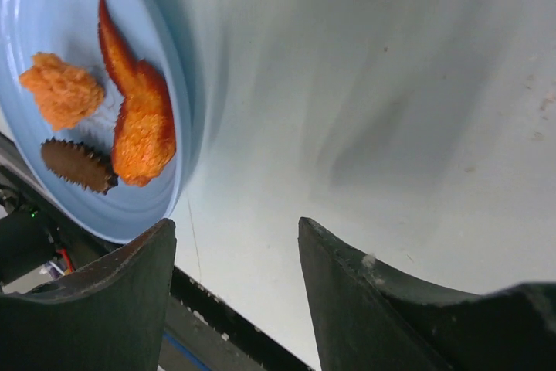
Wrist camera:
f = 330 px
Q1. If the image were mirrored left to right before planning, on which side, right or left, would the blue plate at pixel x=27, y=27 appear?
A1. right

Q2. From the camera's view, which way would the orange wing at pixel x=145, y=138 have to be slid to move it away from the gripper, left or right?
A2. left

